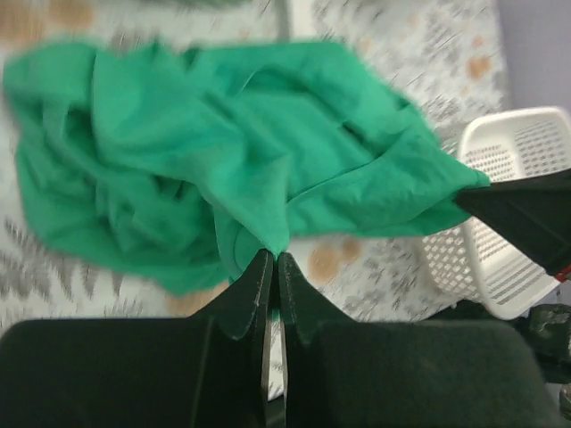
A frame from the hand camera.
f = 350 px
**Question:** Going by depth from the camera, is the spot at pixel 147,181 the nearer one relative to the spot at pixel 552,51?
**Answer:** Yes

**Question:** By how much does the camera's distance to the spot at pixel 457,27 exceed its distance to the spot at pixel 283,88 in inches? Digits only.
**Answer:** 9.7

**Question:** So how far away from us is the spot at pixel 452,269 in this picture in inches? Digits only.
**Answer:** 16.0

